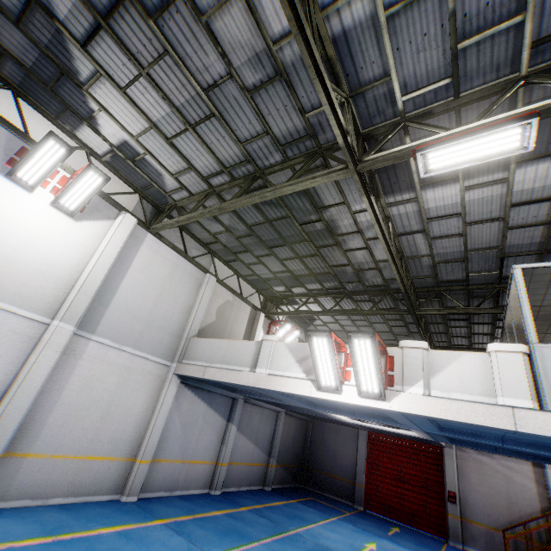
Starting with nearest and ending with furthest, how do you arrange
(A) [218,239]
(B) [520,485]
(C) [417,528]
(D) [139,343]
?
(D) [139,343] < (A) [218,239] < (B) [520,485] < (C) [417,528]

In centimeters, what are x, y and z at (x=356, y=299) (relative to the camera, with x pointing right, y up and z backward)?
(404, -118, -1369)

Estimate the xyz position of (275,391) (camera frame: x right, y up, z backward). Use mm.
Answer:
(12, -3264, -7766)

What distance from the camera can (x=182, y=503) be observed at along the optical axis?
30.7ft

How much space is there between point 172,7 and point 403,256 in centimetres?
897

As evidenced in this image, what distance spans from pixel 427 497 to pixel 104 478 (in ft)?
48.6

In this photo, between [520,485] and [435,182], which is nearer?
[435,182]

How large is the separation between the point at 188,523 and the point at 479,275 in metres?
12.3

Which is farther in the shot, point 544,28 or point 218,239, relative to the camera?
point 218,239

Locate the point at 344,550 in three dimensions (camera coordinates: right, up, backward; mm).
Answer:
(2203, -8744, -8758)

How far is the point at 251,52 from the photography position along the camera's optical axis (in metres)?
5.41

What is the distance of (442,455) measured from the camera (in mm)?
14211

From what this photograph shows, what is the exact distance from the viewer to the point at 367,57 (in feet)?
16.6

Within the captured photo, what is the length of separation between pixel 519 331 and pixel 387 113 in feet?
26.0

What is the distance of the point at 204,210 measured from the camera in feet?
27.7

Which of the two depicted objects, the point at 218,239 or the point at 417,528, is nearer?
the point at 218,239

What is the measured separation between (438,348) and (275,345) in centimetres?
1312

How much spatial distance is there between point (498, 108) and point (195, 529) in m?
12.4

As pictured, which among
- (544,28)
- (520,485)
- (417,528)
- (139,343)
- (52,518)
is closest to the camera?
(544,28)

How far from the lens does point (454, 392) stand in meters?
5.64

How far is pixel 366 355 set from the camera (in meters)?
6.08

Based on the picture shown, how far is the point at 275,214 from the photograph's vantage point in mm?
9461

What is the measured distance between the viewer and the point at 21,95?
7.25 metres
